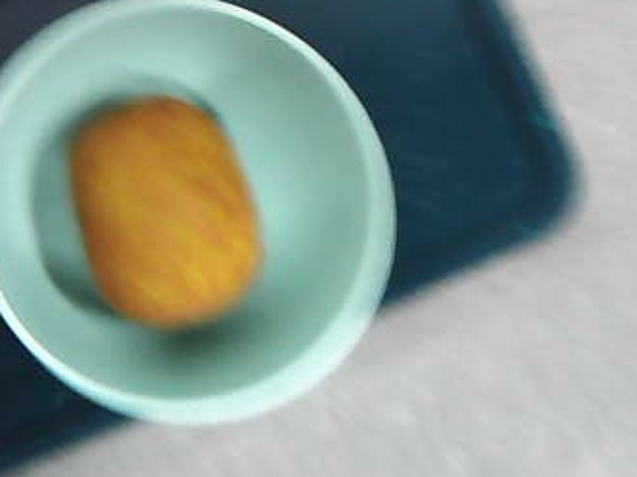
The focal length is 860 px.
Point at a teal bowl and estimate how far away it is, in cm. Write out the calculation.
Position in the image: (313, 191)
Edge pixels: (32, 352), (323, 61)
Span in pixels = sqrt((323 - 32)**2 + (352 - 61)**2) = 412 px
Physical span ~ 12.4 cm
Distance = focal length * physical span / span in pixels = 860 * 12.4 / 412 = 25.9 cm
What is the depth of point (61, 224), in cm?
28.2
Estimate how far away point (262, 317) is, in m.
0.28
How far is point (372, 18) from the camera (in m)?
0.32
